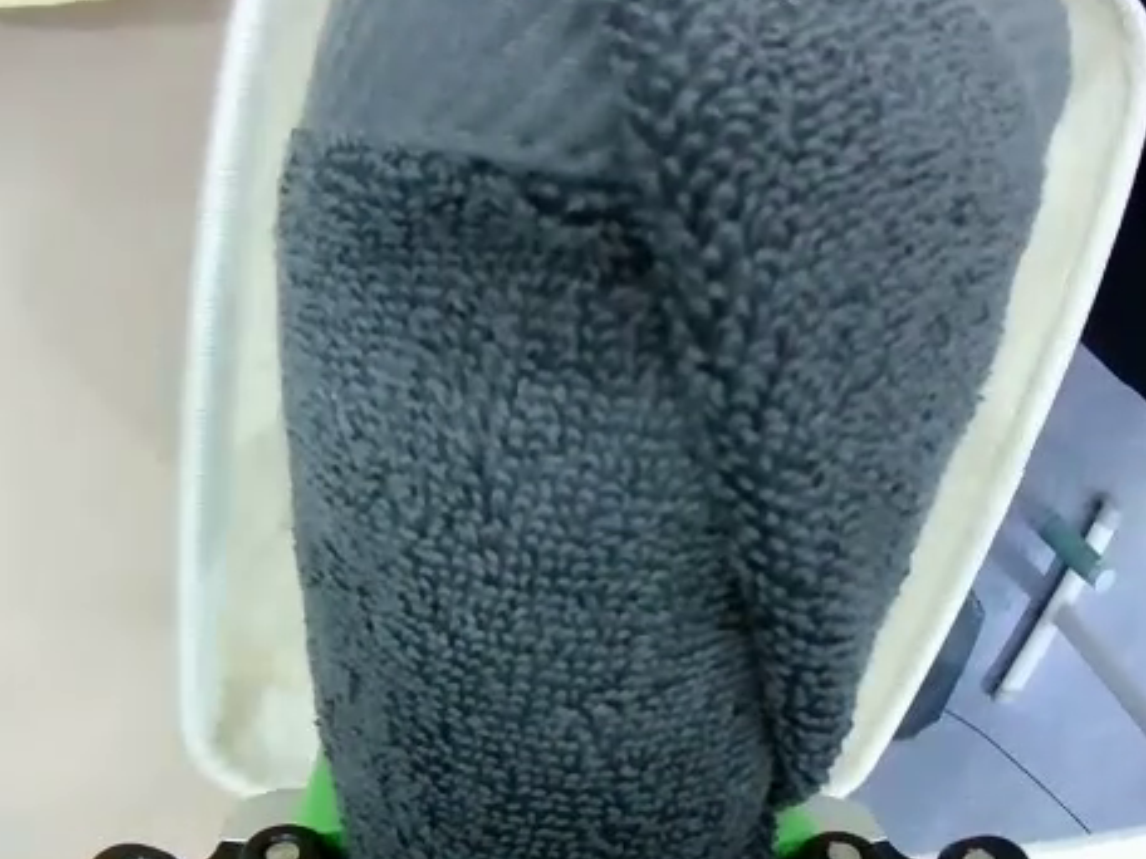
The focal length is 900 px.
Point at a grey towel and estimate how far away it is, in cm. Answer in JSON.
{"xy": [667, 169], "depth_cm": 6.5}
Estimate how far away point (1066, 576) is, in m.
1.509
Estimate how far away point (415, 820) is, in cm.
9.3
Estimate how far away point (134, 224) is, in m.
0.269
